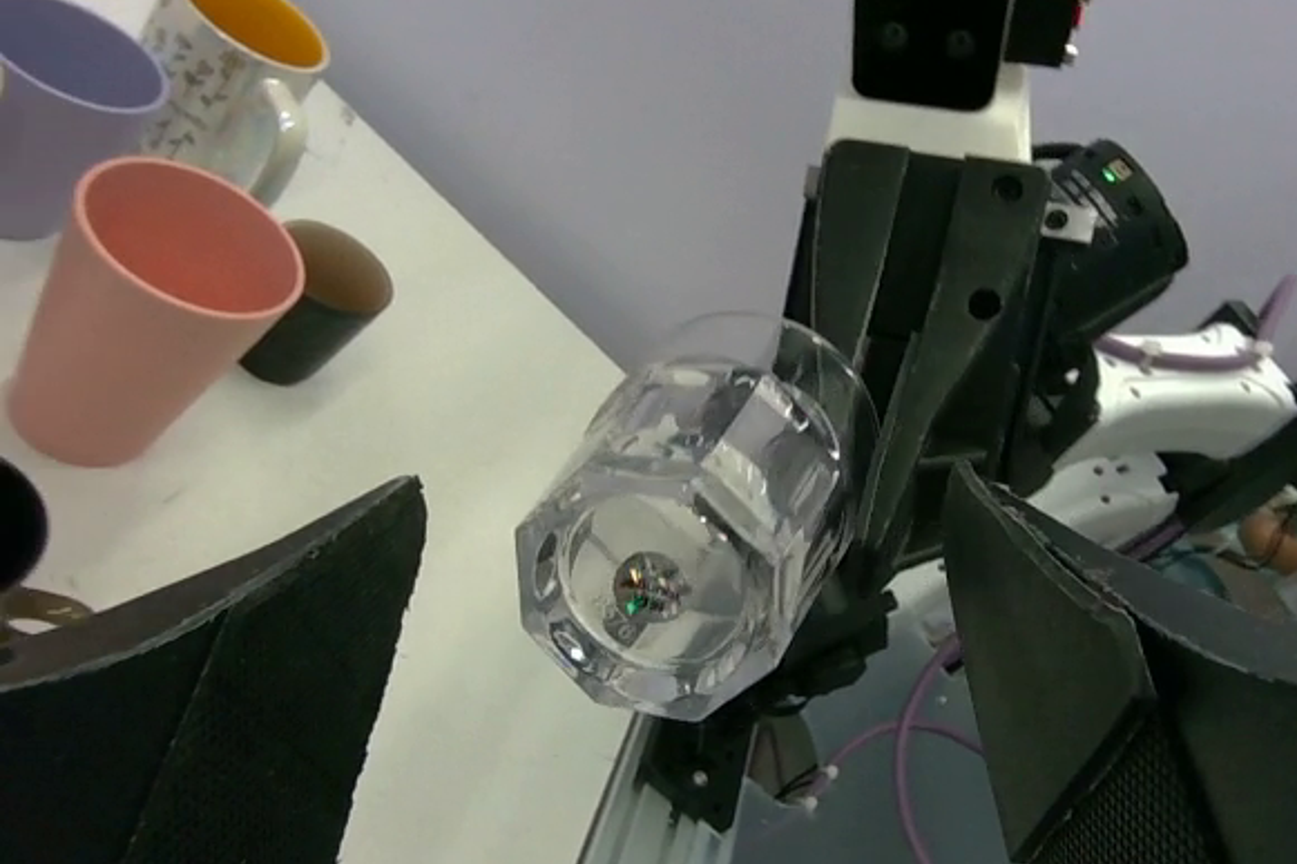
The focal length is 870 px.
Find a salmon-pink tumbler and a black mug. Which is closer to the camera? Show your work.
Salmon-pink tumbler: at (175, 271), depth ~ 39.7 cm
Black mug: at (349, 282), depth ~ 50.8 cm
Depths: 39.7 < 50.8
Closer to the camera: salmon-pink tumbler
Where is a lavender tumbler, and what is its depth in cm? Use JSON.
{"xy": [92, 108], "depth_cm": 38.5}
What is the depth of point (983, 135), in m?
0.240
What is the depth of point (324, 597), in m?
0.110
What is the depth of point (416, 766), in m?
0.421
